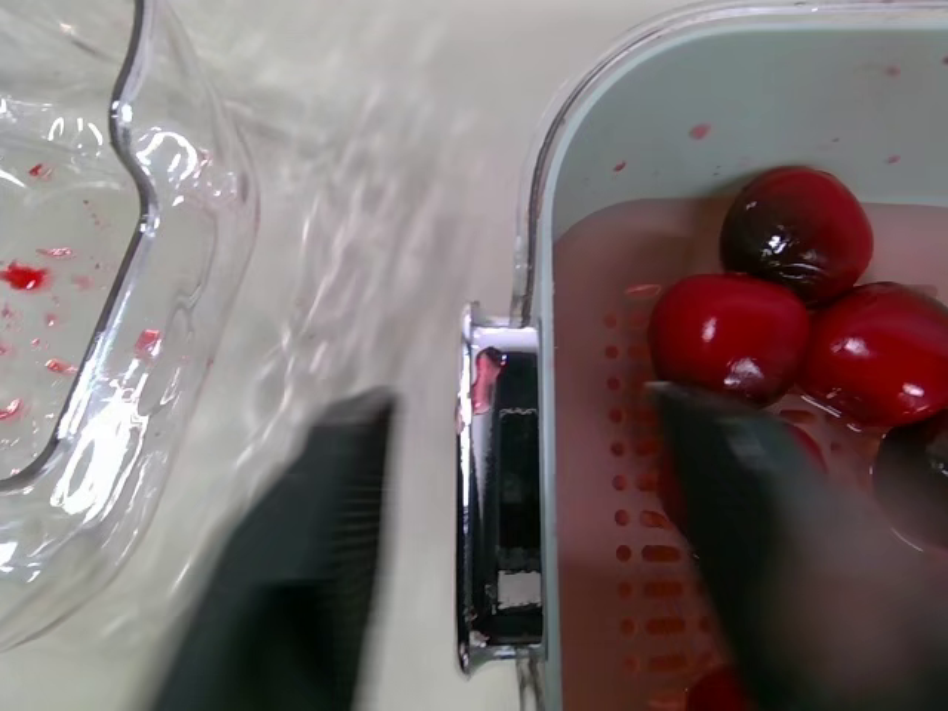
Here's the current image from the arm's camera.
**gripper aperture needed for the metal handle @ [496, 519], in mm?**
My estimate is 12mm.

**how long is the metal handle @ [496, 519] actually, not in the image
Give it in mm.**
It measures roughly 47mm.

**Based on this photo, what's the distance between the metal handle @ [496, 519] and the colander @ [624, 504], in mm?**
About 54mm, straight-line.

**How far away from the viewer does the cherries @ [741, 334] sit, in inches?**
I'd say 4.5in.

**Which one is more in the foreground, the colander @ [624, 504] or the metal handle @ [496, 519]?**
The metal handle sits closer.

